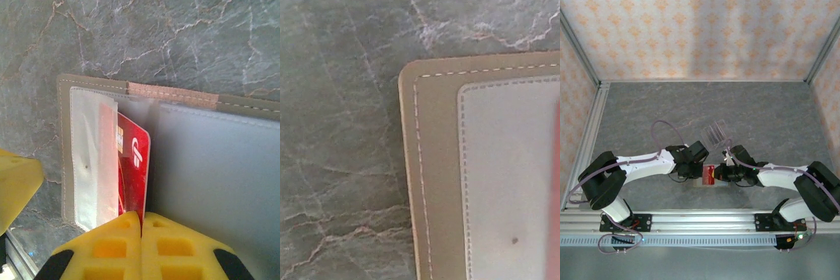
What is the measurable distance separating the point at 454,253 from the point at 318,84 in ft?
0.198

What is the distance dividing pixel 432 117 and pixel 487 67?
20 millimetres

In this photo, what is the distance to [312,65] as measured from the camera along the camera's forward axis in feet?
0.336

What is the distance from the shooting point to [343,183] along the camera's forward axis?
0.110 metres

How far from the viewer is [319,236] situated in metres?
0.112

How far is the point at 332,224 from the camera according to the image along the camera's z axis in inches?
4.40

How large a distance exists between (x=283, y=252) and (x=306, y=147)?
3.1 centimetres

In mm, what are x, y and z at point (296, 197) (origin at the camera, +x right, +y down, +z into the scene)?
(-32, 15, 109)

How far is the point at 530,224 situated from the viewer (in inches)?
4.49

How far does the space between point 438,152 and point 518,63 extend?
3.3cm

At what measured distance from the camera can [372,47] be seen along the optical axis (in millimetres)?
103

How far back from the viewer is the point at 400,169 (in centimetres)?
11.0

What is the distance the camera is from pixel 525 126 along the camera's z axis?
107 mm

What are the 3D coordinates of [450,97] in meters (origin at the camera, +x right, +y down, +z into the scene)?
(0.008, -0.011, 0.106)

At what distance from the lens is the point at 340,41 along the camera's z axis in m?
0.102

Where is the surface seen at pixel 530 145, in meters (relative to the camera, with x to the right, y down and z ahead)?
(0.031, 0.001, 0.108)

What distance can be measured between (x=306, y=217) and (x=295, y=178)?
11mm

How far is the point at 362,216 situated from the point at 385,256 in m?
0.014
